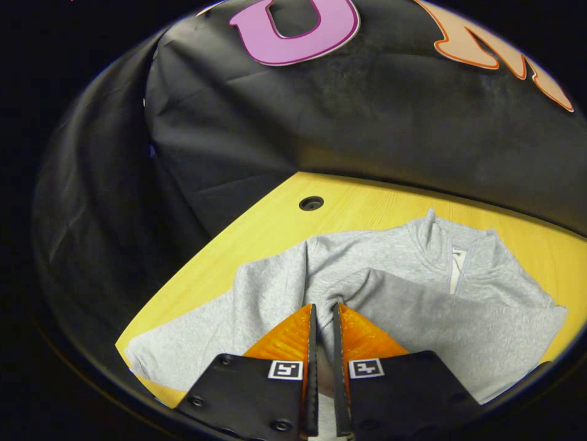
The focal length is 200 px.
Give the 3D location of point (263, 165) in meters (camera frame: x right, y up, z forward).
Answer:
(-0.091, 0.178, 0.547)

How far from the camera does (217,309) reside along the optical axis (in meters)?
0.253

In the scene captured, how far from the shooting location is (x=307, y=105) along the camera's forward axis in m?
0.349

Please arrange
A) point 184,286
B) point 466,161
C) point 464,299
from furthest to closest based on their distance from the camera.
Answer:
point 184,286 > point 466,161 > point 464,299

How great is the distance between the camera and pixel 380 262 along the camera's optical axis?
25.7 centimetres

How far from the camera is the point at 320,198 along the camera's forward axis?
45.2 centimetres

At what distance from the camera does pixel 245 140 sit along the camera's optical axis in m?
0.497

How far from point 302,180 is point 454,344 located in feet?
1.750

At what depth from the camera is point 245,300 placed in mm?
231

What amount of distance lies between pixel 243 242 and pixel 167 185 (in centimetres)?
43.2

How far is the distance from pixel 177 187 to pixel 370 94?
64.2 cm

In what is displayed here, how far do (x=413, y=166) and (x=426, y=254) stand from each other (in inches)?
8.65

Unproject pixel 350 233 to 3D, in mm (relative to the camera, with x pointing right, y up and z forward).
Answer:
(93, -25, 314)

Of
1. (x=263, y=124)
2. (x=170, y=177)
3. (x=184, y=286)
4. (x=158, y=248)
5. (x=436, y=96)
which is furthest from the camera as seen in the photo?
(x=158, y=248)

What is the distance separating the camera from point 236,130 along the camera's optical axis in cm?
47.7

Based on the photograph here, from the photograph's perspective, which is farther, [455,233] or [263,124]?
[263,124]

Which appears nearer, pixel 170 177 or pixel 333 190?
pixel 333 190

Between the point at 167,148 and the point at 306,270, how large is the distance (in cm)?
60.5

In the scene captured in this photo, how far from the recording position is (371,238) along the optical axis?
28.9cm

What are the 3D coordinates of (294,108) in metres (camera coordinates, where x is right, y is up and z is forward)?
(-0.009, 0.275, 0.367)

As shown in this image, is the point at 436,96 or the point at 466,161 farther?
the point at 466,161

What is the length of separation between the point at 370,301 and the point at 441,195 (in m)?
0.333

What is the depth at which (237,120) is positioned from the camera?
0.450 m
